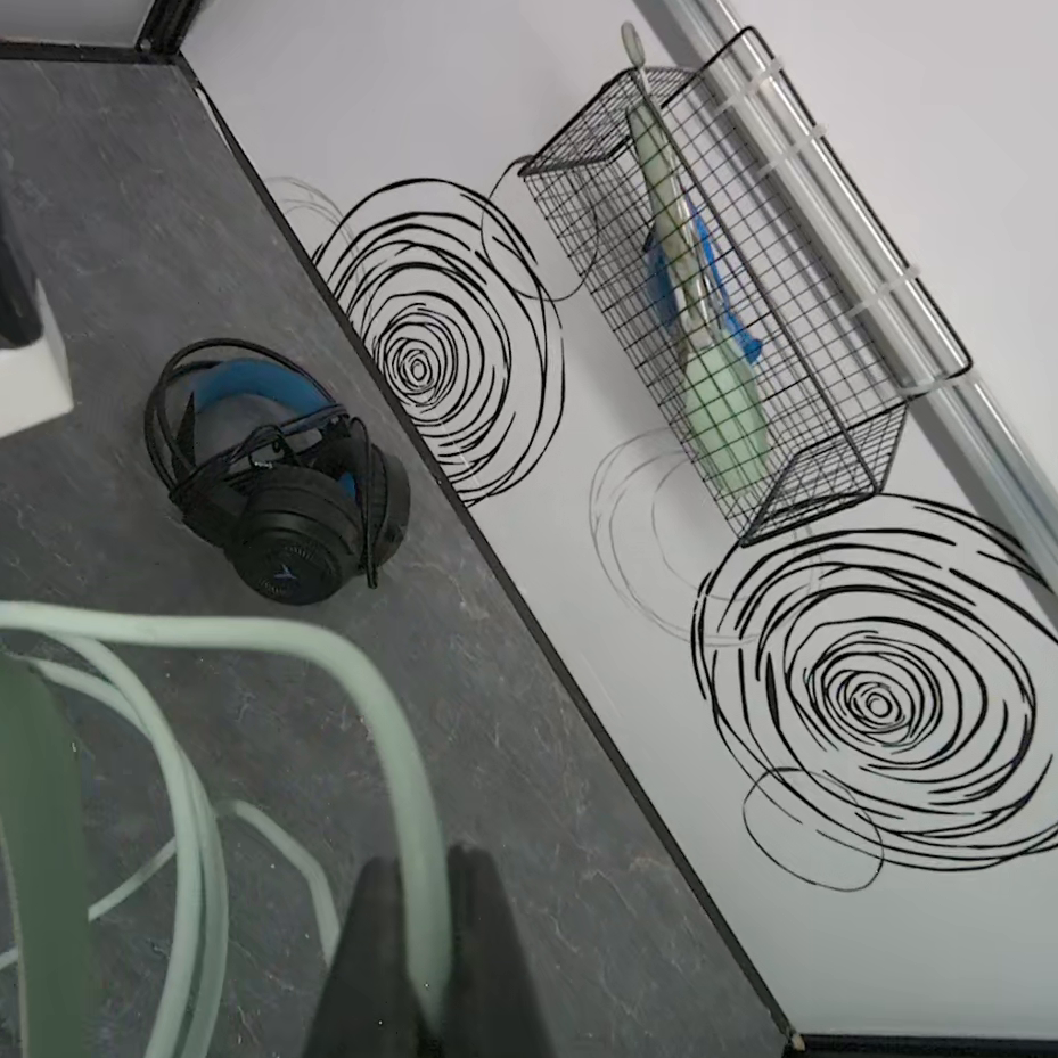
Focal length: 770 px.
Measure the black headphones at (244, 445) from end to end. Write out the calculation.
Physical span ≈ 23.7 cm
Opposite edges: (165, 367), (376, 573)
Span in the image = √((376 - 165)² + (573 - 367)²) = 295 px
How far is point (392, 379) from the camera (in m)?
0.828
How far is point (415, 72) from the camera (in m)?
0.715
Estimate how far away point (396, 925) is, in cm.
7.8
